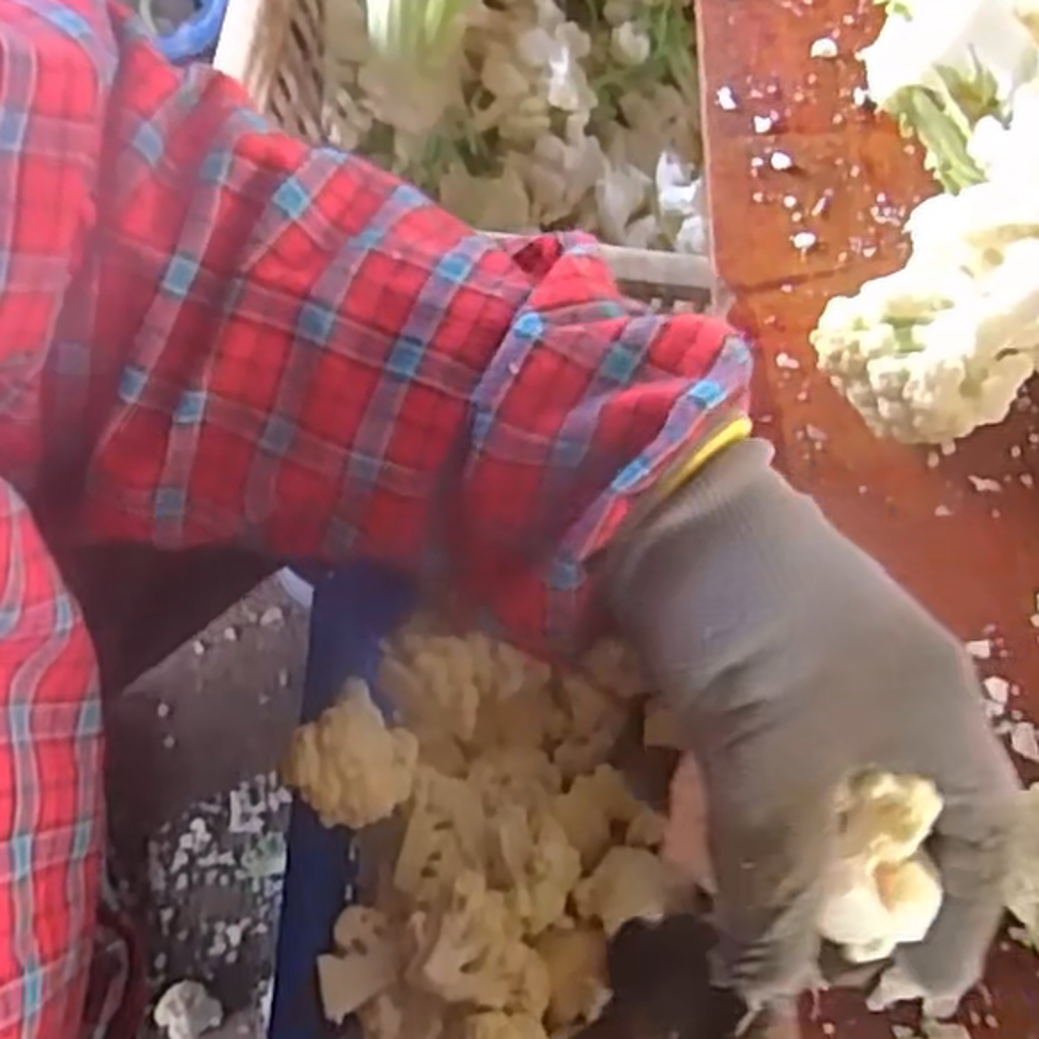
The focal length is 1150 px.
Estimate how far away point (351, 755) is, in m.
0.446
